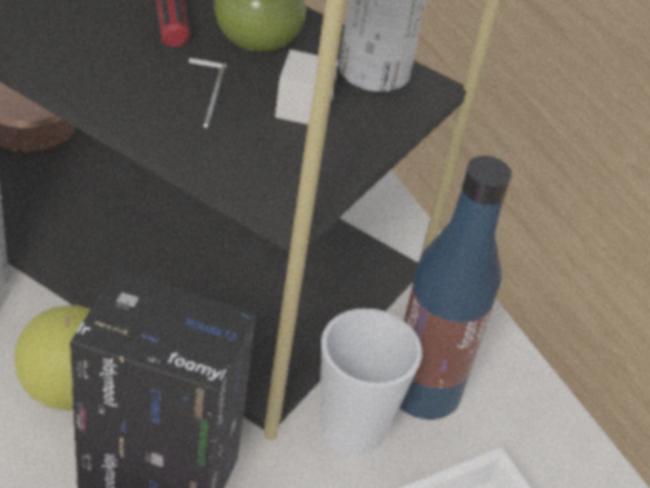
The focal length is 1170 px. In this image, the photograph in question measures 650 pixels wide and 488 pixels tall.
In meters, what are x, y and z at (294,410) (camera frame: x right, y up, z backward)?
(-0.023, -0.127, -0.893)

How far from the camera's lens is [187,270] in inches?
38.10

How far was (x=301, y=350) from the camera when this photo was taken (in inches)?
36.30

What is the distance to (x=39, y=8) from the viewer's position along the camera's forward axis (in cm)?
87.5

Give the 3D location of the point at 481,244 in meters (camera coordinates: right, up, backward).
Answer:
(0.105, 0.000, -0.787)

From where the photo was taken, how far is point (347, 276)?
985 millimetres

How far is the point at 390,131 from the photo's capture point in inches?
32.44

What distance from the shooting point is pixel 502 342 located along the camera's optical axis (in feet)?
3.175

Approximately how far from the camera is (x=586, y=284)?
206.1cm

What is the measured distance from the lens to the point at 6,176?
1.020 meters

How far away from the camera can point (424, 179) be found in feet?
7.239
